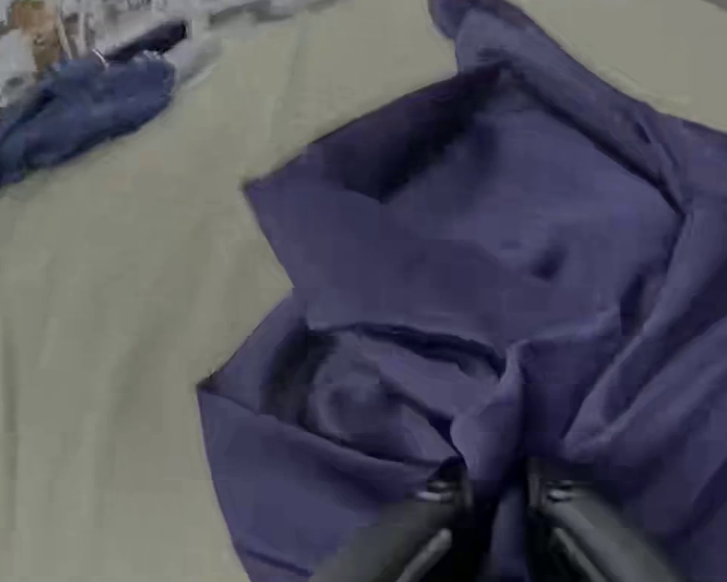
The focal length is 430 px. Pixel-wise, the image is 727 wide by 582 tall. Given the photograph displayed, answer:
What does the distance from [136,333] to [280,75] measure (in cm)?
30.1

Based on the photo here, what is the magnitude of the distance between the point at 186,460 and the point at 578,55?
448 millimetres

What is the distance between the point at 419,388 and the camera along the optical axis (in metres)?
0.138

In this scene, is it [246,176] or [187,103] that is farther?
[187,103]

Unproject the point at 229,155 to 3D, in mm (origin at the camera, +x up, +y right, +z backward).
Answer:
(97, -104, -304)

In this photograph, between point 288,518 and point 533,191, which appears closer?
point 288,518

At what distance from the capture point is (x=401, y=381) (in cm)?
14.2

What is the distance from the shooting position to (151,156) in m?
0.339

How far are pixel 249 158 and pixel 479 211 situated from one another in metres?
0.180

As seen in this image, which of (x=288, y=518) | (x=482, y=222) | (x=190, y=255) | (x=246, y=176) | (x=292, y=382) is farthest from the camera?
(x=246, y=176)

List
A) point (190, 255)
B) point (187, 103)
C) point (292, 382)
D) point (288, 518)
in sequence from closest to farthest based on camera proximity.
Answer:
point (288, 518) < point (292, 382) < point (190, 255) < point (187, 103)

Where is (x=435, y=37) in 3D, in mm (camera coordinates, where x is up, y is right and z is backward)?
(280, 63, -417)

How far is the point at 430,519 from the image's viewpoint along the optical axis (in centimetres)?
8.2

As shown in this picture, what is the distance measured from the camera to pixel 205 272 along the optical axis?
226mm

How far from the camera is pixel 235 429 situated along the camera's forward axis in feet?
0.489

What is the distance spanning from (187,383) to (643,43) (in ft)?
1.793

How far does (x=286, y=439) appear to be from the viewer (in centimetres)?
14.1

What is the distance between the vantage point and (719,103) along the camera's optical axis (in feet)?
0.858

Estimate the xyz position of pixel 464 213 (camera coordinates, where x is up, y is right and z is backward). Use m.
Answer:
(0.036, 0.046, -0.192)

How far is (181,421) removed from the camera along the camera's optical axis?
171 millimetres

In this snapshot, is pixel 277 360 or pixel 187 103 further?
pixel 187 103

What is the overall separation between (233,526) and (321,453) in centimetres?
4.3

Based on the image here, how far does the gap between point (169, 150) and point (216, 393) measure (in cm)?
25.8
